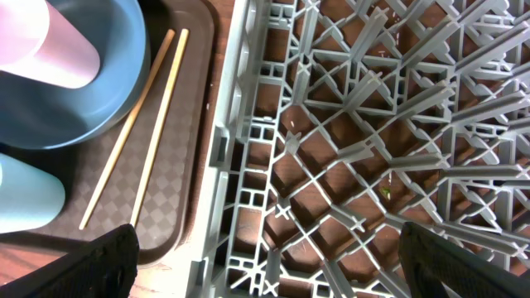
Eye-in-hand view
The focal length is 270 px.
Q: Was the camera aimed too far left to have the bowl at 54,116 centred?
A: No
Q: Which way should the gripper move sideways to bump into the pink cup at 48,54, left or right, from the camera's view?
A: Left
